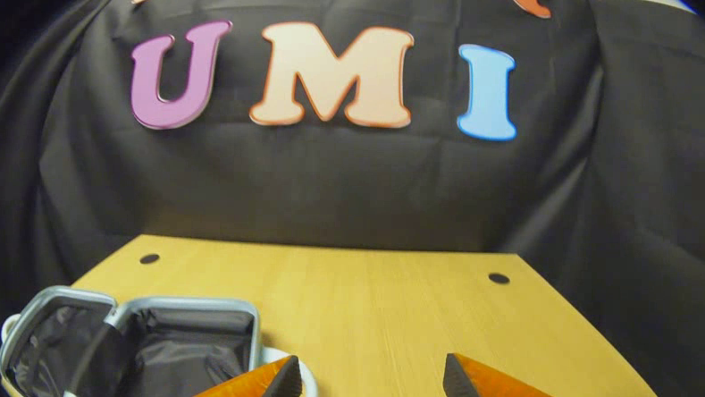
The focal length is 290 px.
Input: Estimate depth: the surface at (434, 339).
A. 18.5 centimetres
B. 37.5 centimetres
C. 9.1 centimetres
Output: B
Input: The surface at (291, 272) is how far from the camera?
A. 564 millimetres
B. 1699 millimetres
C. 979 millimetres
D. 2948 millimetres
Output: A
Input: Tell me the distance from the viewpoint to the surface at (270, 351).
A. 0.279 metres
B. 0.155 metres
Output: A
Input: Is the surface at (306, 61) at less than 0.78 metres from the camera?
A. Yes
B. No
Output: A
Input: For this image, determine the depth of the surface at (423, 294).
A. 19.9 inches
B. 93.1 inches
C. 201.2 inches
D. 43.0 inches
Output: A
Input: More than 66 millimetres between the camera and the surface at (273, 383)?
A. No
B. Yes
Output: B
